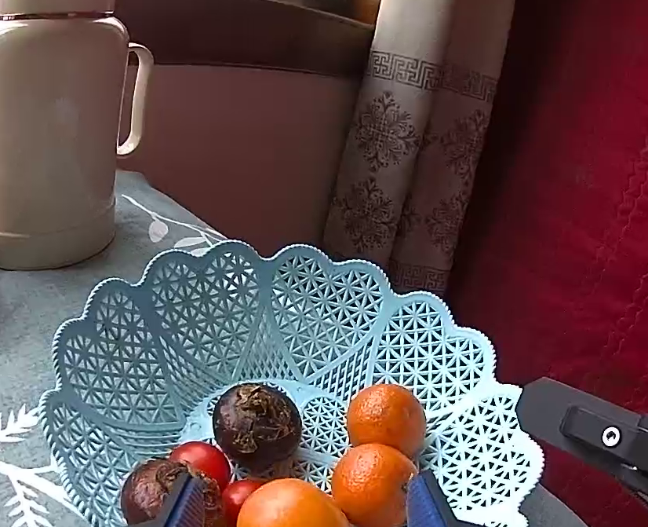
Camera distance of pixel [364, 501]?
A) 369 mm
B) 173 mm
B
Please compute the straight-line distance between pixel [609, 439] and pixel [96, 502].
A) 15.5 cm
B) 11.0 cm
A
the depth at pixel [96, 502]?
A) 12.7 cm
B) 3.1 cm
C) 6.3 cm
A
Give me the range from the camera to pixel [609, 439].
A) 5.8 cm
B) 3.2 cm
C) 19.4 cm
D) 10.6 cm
D
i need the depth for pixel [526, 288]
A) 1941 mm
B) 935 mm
B
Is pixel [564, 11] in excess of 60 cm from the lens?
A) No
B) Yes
B
